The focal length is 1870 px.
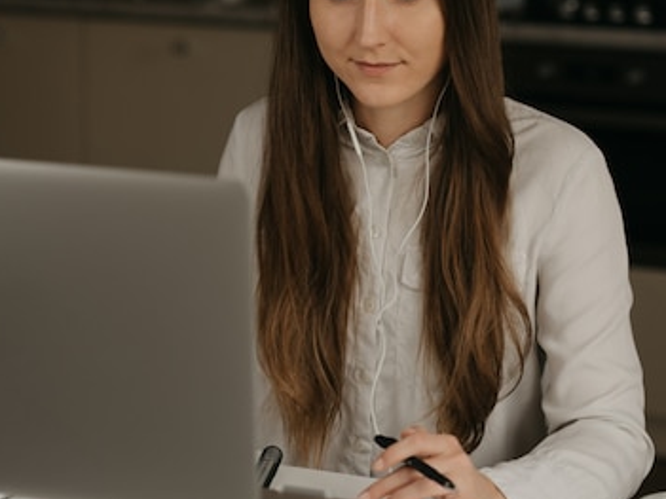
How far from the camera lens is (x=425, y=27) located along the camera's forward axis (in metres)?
2.05

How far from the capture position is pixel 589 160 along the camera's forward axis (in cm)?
213

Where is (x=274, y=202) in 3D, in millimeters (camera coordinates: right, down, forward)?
(-69, -55, 2182)

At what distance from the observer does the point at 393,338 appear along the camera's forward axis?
7.11 ft

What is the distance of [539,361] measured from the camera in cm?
216

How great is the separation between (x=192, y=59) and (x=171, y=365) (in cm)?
310

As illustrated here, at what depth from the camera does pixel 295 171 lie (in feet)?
7.16

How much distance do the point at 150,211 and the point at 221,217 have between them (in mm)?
58

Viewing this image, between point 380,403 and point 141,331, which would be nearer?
point 141,331

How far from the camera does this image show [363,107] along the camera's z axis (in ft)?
7.31

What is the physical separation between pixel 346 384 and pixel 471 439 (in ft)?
0.53

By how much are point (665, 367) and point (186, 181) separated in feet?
9.37

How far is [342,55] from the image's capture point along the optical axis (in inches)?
81.6

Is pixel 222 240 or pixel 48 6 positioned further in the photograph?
pixel 48 6

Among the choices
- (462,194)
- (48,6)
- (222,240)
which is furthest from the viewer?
(48,6)

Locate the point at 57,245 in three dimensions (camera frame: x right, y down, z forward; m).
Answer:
(-0.21, 0.00, 1.42)

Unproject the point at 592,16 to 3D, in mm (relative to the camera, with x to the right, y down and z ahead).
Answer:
(571, -513, 4116)

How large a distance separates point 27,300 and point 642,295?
2.79 meters

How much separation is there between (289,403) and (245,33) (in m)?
2.31

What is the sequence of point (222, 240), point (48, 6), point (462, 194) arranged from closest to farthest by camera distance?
1. point (222, 240)
2. point (462, 194)
3. point (48, 6)

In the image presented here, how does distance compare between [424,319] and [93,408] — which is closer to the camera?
[93,408]

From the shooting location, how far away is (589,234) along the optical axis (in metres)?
2.09

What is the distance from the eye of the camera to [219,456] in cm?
140
